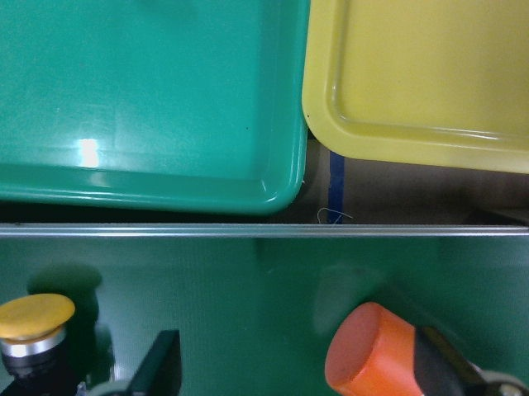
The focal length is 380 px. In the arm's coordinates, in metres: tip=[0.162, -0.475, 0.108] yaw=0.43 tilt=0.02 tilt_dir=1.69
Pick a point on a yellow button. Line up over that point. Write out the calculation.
Yellow button: at (30, 317)
Spot straight below the gripper: (288, 301)
Gap right in the picture ≈ -0.128 m
Gap up in the picture ≈ 0.001 m
Picture right, in the arm's axes = (cos(yaw), sin(yaw)) = (cos(0.43), sin(0.43)) = (0.909, 0.417)
Picture up, in the arm's axes = (-sin(yaw), cos(yaw)) = (-0.417, 0.909)
Move = gap right * picture right + gap up * picture up = -0.128 * (0.909, 0.417) + 0.001 * (-0.417, 0.909) = (-0.117, -0.052) m
Goal = tip + move = (0.162, -0.475) + (-0.117, -0.052) = (0.045, -0.527) m
Distance to move = sqrt((-0.117)^2 + (-0.052)^2) = 0.128 m
Lined up before moving (within 0.02 m)? 0.128 >= 0.02, so no
